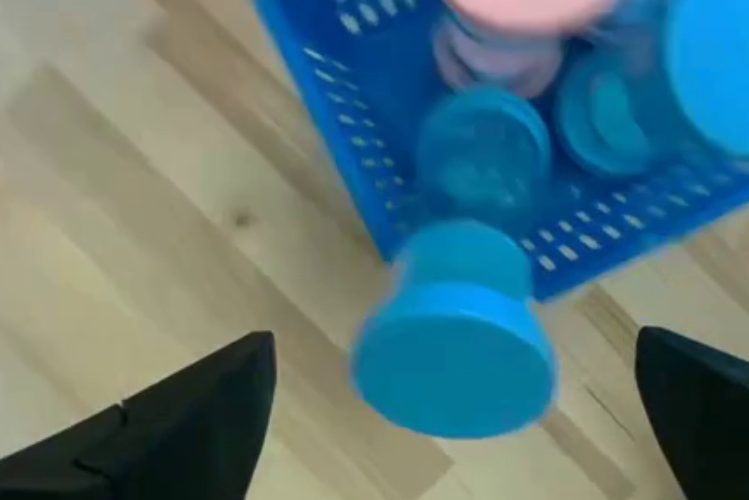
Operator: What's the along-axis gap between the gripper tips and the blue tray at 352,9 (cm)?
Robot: 10.2 centimetres
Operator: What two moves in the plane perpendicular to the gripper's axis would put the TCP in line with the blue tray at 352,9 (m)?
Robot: Left: 0.031 metres and up: 0.069 metres
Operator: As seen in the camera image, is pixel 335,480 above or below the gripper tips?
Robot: Below
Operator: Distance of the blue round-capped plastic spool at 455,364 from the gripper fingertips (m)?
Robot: 0.010 metres
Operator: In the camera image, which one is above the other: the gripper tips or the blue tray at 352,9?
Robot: The blue tray at 352,9
